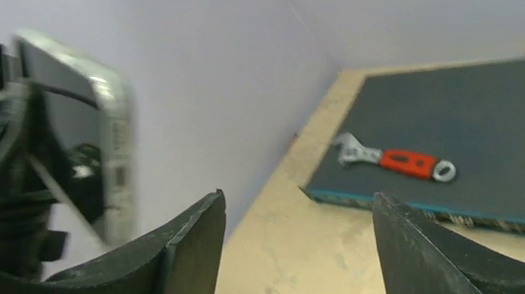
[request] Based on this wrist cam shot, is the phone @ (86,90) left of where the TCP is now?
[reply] yep
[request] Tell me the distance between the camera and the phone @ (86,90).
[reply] The estimated depth of the phone @ (86,90) from the camera is 16.3 centimeters.
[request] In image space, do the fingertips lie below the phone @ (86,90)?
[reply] Yep.
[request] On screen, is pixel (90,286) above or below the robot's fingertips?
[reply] In the image, pixel (90,286) is below the robot's fingertips.
